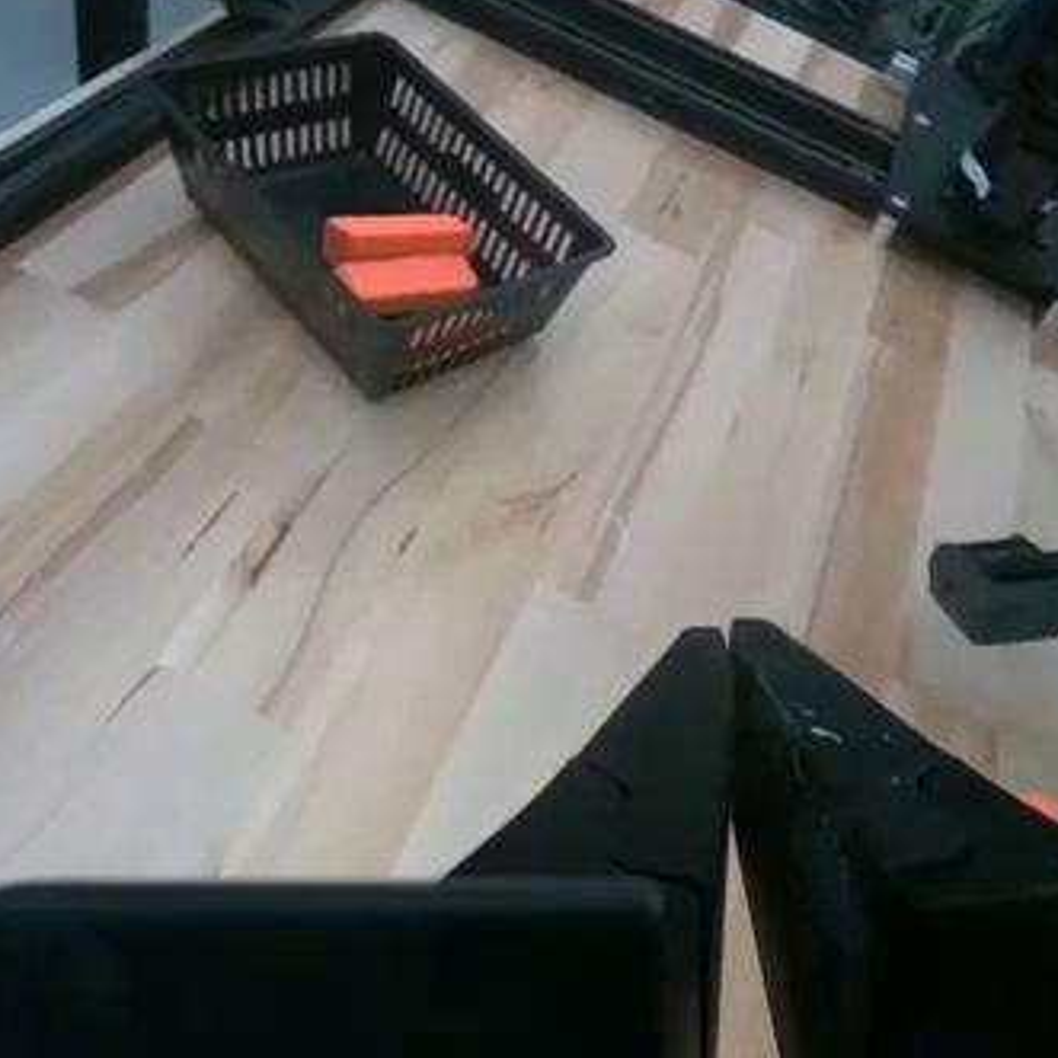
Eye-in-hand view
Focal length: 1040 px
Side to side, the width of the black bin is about 16.0cm.
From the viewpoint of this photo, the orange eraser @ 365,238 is 40.4cm away.
